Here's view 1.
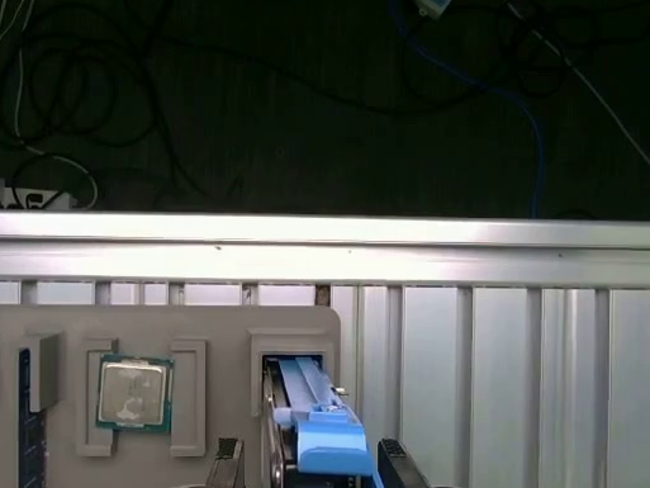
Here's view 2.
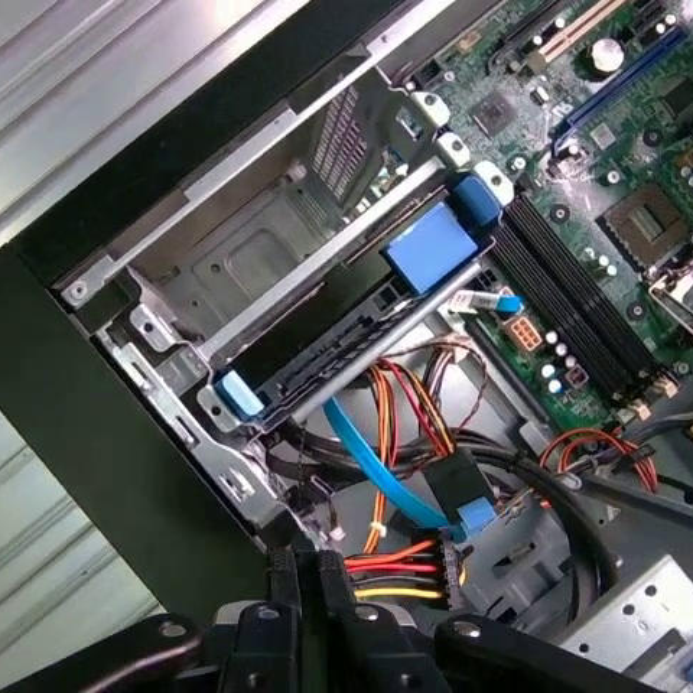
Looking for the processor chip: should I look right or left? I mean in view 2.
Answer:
Right.
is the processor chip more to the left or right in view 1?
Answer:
Left.
